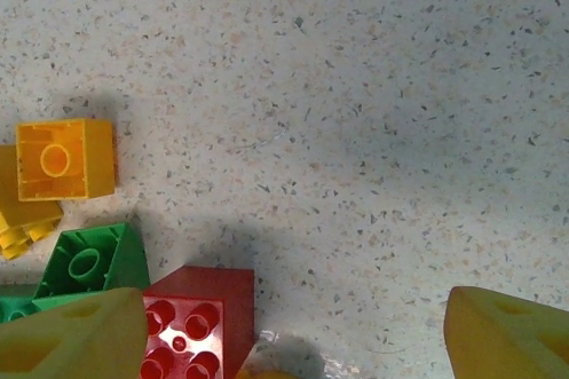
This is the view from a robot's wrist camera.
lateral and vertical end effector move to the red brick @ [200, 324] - 1 inch to the left, 2 inches down
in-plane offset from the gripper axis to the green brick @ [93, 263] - 3 inches to the left and 2 inches down
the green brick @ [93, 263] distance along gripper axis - 3 inches
